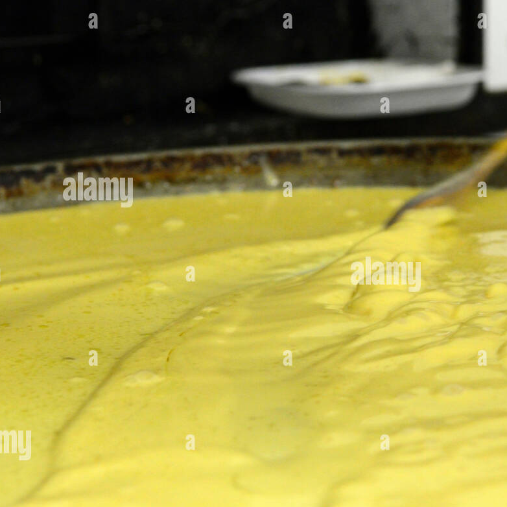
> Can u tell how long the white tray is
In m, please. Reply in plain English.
Estimated 0.25 m.
